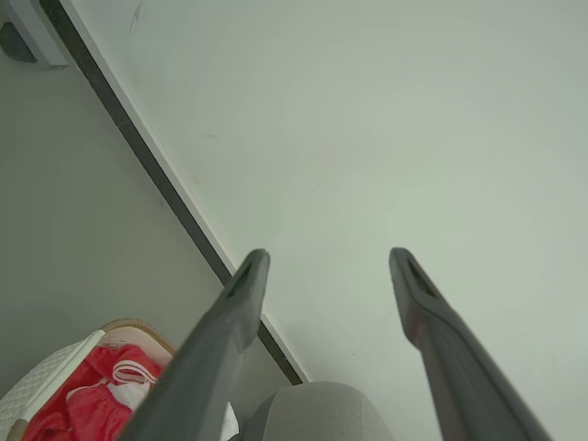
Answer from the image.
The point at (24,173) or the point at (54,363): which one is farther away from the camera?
the point at (24,173)
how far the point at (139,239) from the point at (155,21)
451 millimetres
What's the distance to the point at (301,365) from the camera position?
993 millimetres
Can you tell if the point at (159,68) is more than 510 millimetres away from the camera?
yes
